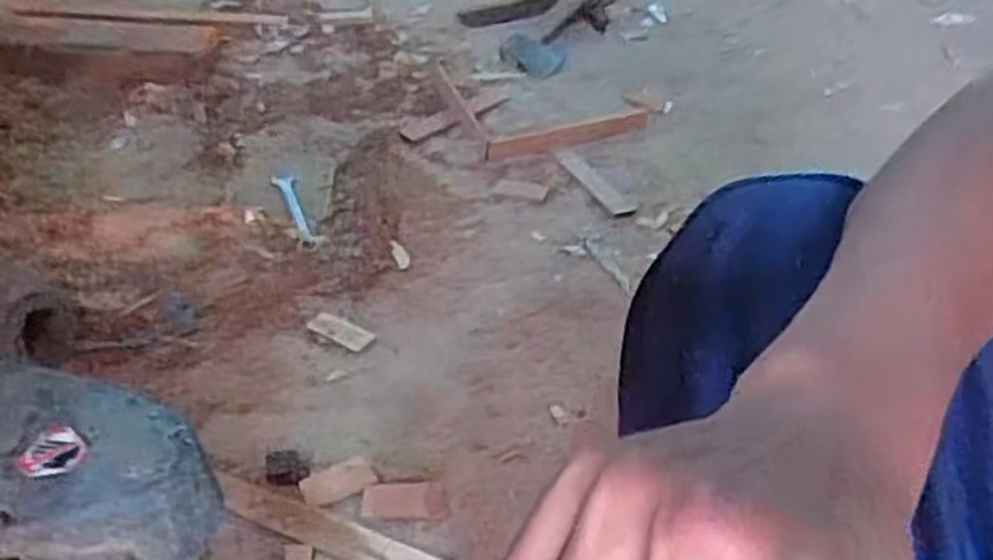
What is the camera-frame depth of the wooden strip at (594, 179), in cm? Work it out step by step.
Opposite edges: (554, 151), (629, 214)
Physical span across the view ≈ 14.9 cm
Span in the image = √((629 − 554)² + (214 − 151)²) = 98 px
Focal length ≈ 950 px
Depth = focal length × physical span / span in the image = 950 × 14.9 / 98 = 144.4 cm
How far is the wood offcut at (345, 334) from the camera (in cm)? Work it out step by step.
Opposite edges: (312, 318), (368, 345)
Physical span across the view ≈ 7.4 cm
Span in the image = √((368 − 312)² + (345 − 318)²) = 62 px
Depth = focal length × physical span / span in the image = 950 × 7.4 / 62 = 113.4 cm
